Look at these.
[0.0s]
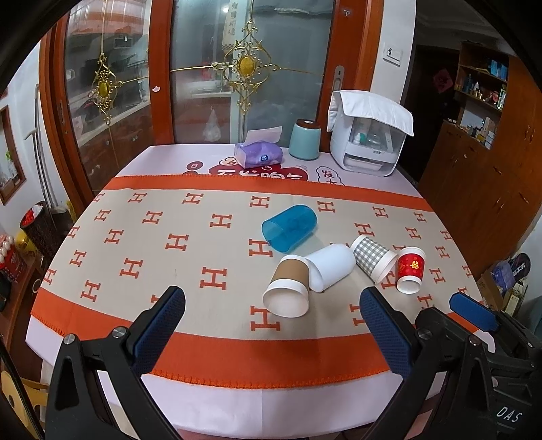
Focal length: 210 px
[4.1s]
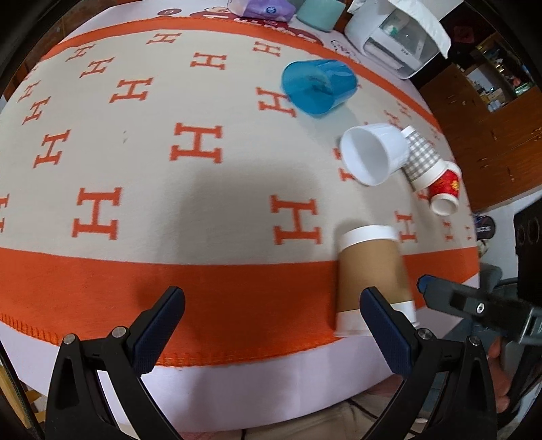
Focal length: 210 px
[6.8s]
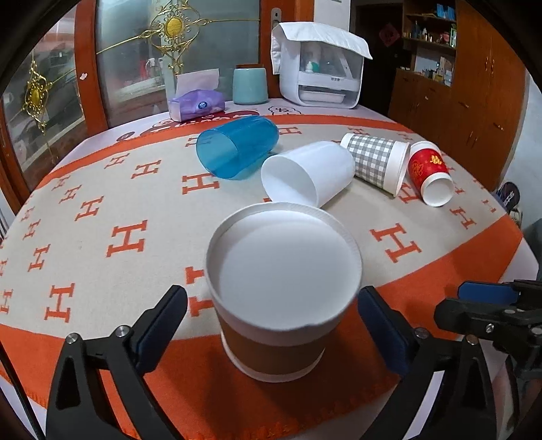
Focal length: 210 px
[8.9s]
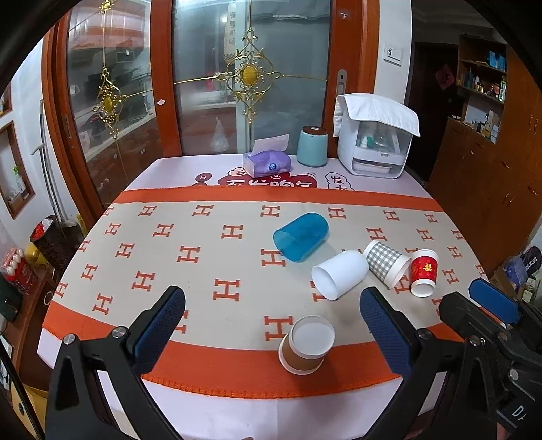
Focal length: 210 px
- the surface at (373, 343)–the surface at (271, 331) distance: 17.0 centimeters.
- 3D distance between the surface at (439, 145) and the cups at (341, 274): 241.0 centimeters.
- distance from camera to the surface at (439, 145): 160.0 centimeters.
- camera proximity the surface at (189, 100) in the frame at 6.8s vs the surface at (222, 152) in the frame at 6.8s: The surface at (222, 152) in the frame at 6.8s.
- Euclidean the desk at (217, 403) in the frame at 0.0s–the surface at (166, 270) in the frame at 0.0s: 24.8 centimeters.
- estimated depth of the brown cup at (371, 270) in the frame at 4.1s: 13.9 centimeters.
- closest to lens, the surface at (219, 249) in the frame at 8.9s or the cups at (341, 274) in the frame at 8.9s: The cups at (341, 274) in the frame at 8.9s.
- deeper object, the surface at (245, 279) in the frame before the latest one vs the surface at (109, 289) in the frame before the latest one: The surface at (109, 289) in the frame before the latest one.
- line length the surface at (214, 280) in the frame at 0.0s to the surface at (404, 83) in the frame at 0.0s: 98.7 centimeters.
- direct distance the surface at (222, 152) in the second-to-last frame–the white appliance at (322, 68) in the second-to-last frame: 51.9 centimeters.
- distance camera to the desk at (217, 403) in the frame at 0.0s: 20.2 centimeters.
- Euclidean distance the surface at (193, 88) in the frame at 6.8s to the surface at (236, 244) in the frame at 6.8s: 55.1 centimeters.
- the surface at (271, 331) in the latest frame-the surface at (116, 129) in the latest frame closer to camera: The surface at (271, 331) in the latest frame.
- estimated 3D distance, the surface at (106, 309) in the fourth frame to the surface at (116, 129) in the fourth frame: 89.2 centimeters.
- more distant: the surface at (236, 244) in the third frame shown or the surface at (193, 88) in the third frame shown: The surface at (193, 88) in the third frame shown.
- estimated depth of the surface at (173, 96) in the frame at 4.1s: 16.9 centimeters.
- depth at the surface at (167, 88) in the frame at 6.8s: 54.7 centimeters.
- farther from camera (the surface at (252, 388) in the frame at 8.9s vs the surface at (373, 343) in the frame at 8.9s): The surface at (373, 343) in the frame at 8.9s.
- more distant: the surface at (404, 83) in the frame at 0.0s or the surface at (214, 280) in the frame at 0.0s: The surface at (404, 83) in the frame at 0.0s.
